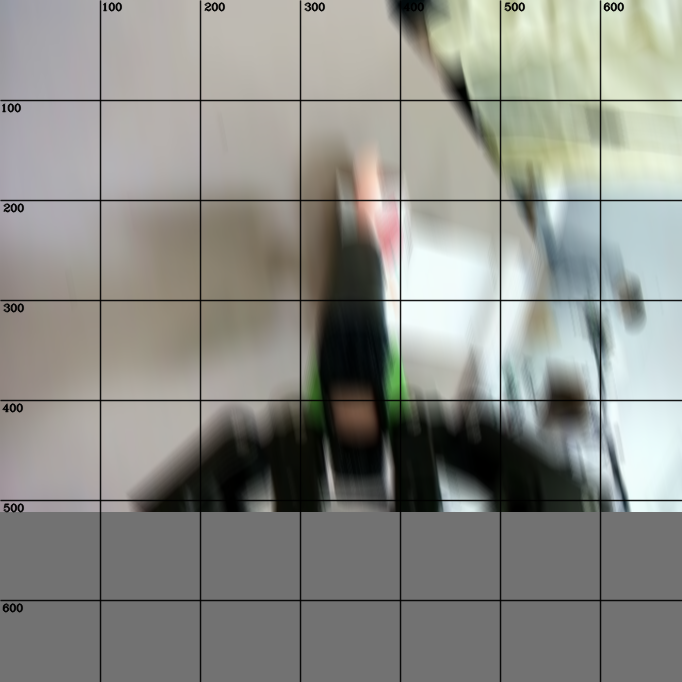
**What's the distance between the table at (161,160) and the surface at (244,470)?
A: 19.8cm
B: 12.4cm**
B

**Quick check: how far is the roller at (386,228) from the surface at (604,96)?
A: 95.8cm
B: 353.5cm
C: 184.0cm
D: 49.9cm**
D

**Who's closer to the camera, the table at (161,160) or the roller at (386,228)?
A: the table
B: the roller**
A

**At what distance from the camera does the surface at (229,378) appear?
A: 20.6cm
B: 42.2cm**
A

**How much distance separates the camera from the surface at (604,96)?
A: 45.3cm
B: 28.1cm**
A

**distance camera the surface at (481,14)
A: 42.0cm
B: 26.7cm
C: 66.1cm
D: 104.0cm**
A

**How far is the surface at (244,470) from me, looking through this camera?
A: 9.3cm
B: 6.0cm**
A

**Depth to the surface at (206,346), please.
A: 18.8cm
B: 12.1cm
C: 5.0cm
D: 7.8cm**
A

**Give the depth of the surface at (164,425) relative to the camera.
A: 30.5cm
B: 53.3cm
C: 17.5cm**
C

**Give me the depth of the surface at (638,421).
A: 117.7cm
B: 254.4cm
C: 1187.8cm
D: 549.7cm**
B

